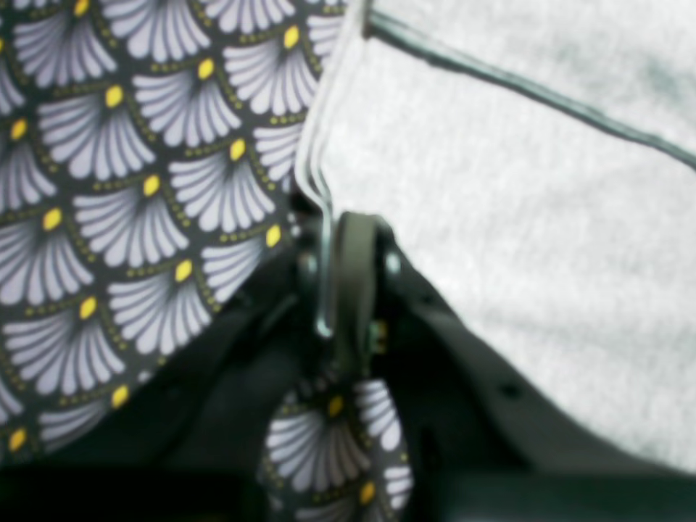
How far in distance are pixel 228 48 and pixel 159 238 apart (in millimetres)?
61

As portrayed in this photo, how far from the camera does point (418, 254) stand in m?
0.12

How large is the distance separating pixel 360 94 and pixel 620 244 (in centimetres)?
9.3

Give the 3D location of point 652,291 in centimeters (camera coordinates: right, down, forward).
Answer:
(9.5, 0.9, 12.5)

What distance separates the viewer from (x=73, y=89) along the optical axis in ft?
0.37

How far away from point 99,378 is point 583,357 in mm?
142

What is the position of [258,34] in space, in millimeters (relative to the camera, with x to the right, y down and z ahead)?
(-28, -70, 121)

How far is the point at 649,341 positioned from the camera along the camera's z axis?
125 mm

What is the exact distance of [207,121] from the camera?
117 millimetres

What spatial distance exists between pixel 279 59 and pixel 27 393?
0.12 m

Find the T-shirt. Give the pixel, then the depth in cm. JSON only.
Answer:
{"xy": [554, 218], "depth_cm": 12.3}

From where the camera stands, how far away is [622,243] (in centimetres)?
12.5

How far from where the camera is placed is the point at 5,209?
0.11m

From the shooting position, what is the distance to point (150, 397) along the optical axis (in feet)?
0.19

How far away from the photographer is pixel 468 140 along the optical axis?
0.406 feet
